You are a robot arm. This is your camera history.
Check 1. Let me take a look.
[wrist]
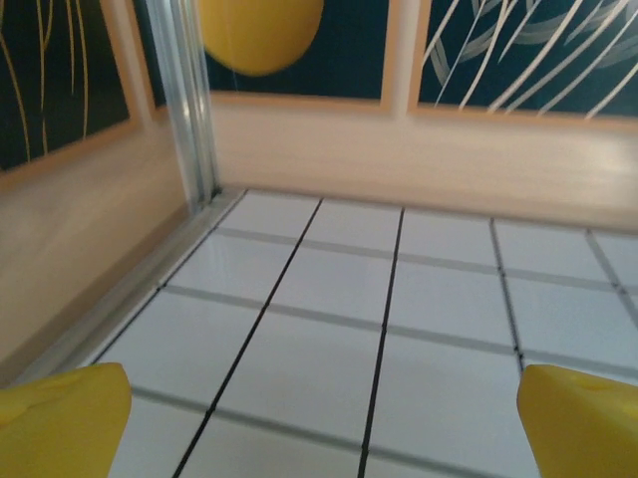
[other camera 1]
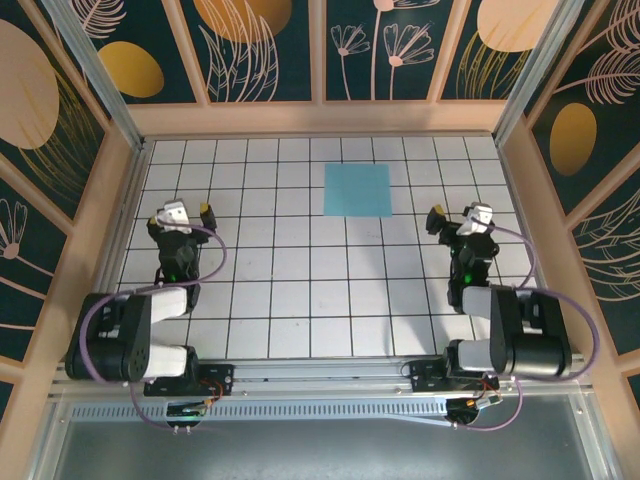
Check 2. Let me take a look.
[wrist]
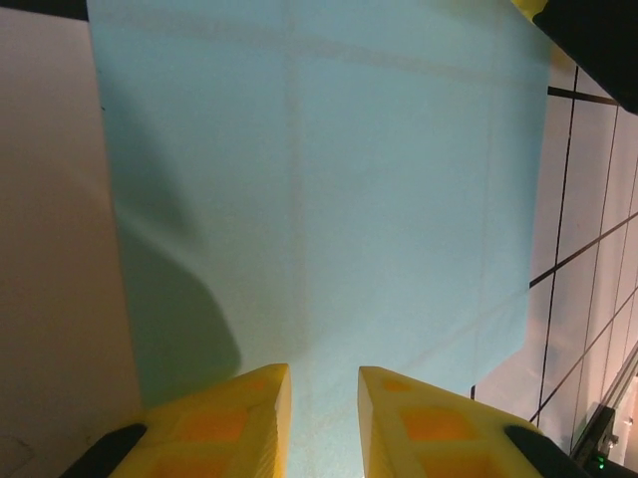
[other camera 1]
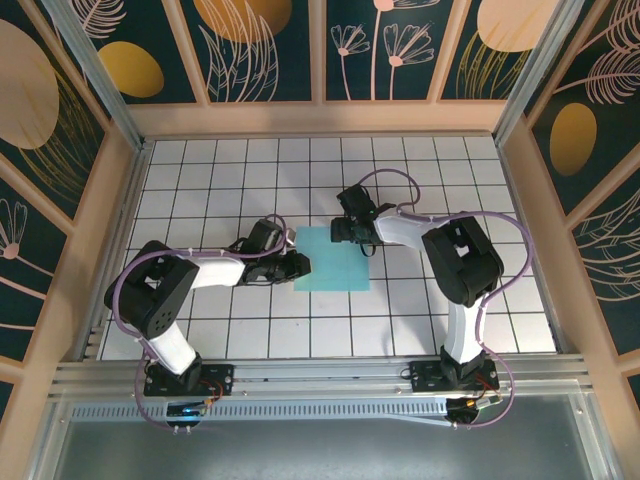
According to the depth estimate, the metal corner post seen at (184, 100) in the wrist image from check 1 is 0.481 meters from the camera.
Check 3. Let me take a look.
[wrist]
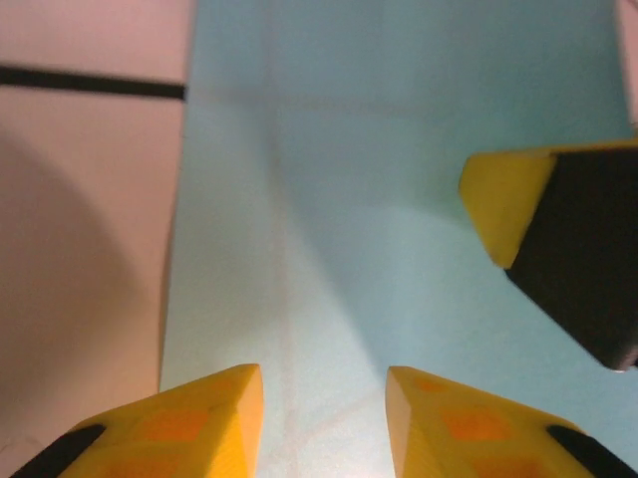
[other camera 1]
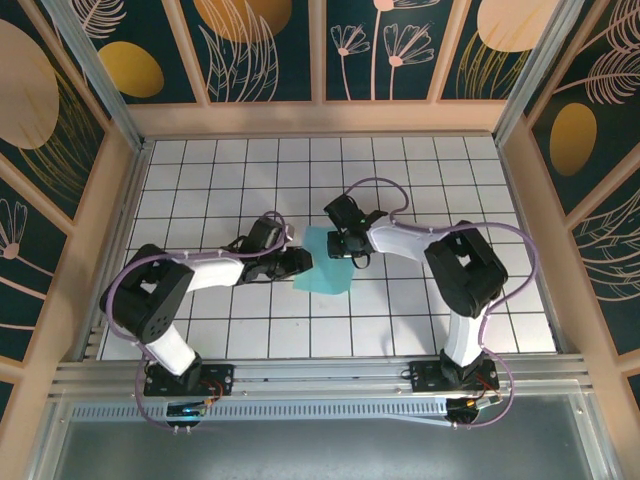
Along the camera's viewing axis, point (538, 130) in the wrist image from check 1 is 0.423 meters out.
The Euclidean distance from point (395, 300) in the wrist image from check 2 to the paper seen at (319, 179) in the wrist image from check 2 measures 0.052 meters.
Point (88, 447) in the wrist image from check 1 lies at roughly 0.079 meters from the camera.
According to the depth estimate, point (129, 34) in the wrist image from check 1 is 0.402 meters from the camera.
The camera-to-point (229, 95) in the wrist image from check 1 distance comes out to 0.492 meters.
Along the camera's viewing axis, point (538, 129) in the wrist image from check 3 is 0.213 meters out.
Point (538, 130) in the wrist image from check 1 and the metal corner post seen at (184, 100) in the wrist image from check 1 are 0.409 meters apart.
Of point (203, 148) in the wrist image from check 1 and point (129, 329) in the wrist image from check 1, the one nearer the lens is point (129, 329) in the wrist image from check 1.
